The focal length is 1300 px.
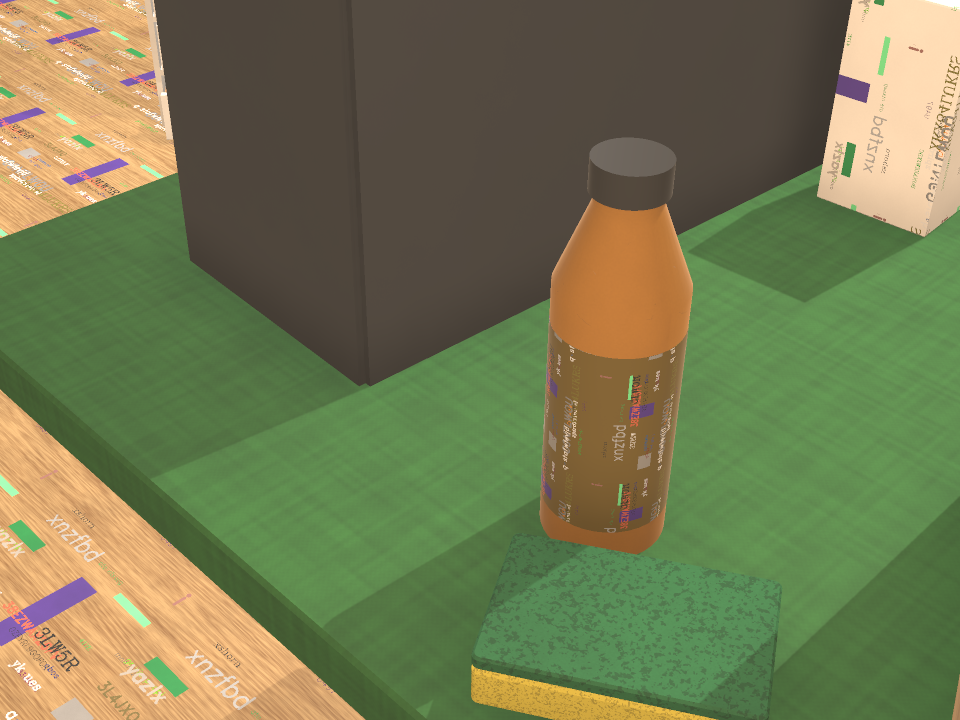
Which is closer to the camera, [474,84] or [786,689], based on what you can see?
[786,689]

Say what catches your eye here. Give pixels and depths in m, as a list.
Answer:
- bottle (616,355): 0.466 m

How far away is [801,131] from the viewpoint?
0.778 metres

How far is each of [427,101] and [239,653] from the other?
1028 millimetres

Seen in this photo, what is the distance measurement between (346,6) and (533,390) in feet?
0.663

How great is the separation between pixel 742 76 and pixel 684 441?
0.235 m

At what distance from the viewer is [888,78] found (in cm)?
71.2

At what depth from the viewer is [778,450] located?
0.582 metres

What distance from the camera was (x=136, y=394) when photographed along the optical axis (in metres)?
0.611

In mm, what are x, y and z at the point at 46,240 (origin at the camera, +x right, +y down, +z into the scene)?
(-243, -67, 726)

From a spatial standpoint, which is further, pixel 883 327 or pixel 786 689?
pixel 883 327

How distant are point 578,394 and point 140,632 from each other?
1.124 m

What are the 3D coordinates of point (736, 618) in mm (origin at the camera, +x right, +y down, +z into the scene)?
(92, 93, 465)

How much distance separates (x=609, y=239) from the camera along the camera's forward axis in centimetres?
45.2

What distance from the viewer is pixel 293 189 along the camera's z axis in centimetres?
59.3

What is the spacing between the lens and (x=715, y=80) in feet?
2.283

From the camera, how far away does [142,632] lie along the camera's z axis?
58.26 inches
